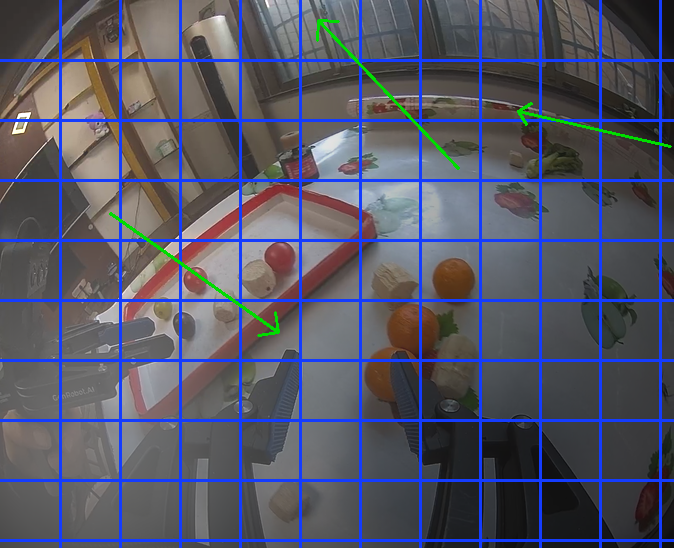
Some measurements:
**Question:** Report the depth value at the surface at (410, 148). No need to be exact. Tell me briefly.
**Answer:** The depth of the surface at (410, 148) is 0.42 m.

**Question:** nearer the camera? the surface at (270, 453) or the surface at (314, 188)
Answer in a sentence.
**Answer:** Looking at the surface at (270, 453) and the surface at (314, 188), the camera sits closer to the surface at (270, 453).

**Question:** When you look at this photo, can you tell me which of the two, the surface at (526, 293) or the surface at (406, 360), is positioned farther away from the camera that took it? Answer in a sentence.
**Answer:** Of the surface at (526, 293) and the surface at (406, 360), the more remote from the camera is the surface at (526, 293).

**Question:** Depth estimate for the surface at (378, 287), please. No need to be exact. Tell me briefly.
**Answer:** The scene depth at the surface at (378, 287) is 0.21 m.

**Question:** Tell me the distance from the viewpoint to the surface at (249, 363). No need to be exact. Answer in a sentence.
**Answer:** The picture puts the surface at (249, 363) at a depth of 0.21 m.

